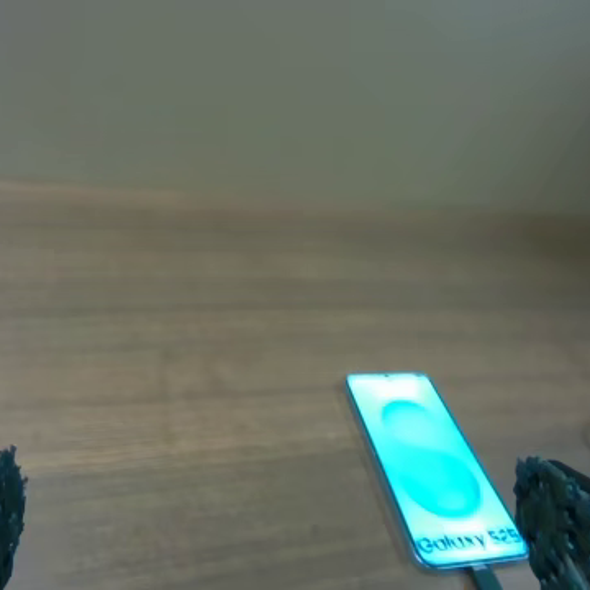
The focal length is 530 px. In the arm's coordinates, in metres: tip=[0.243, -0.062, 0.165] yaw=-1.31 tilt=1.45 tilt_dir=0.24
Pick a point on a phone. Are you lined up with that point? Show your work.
Phone: at (461, 530)
Spot straight below the gripper: below the image
Offset right in the image: about 0.137 m
Offset up in the image: about 0.118 m
Image right, in the arm's axes = (cos(yaw), sin(yaw)) = (cos(-1.31), sin(-1.31)) = (0.258, -0.966)
Image up, in the arm's axes = (-sin(yaw), cos(yaw)) = (0.966, 0.258)
Move = offset right * image right + offset up * image up = 0.137 * (0.258, -0.966) + 0.118 * (0.966, 0.258) = (0.149, -0.102) m
New position = tip + move = (0.243, -0.062) + (0.149, -0.102) = (0.392, -0.164) m
Distance to move = sqrt(0.149^2 + (-0.102)^2) = 0.181 m
Lined up (within 0.02 m)? 0.181 >= 0.02, so no
